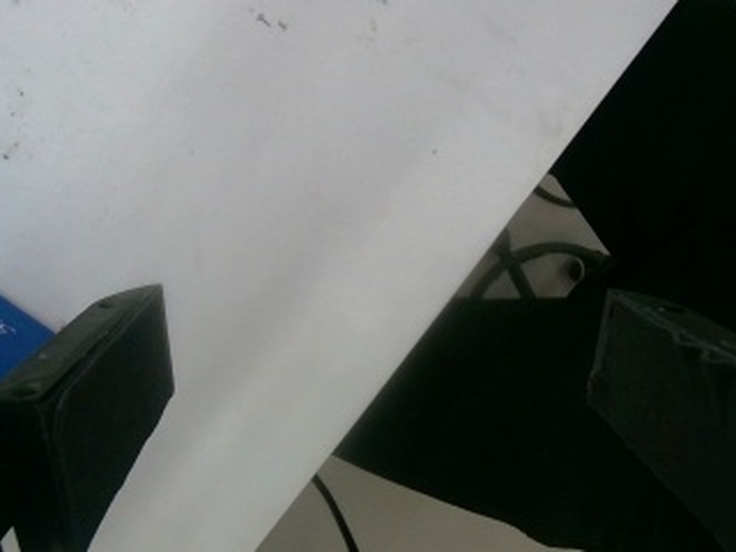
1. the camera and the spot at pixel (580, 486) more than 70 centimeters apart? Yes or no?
No
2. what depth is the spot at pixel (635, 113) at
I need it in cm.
42.0 centimeters
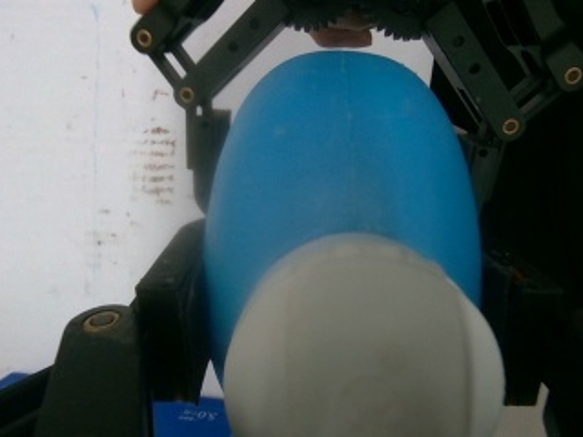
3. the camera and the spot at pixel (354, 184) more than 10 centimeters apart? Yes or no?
No
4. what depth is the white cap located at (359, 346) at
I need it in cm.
5.2 centimeters
